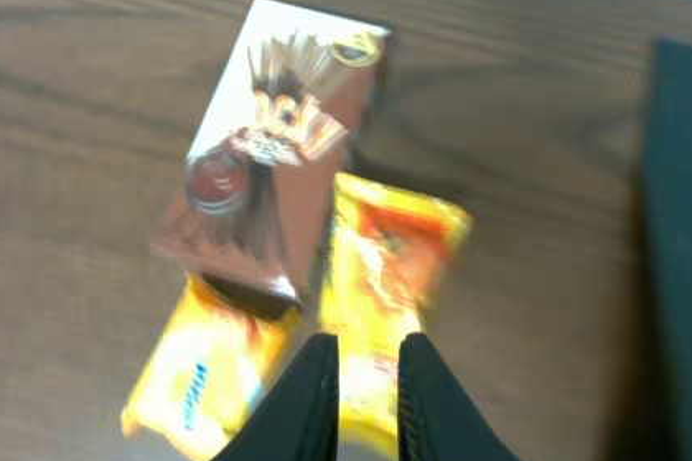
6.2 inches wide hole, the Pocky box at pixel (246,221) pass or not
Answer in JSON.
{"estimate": true}
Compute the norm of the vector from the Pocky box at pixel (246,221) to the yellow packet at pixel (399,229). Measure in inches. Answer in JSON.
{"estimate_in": 2.9}
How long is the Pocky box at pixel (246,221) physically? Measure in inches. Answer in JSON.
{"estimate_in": 5.8}
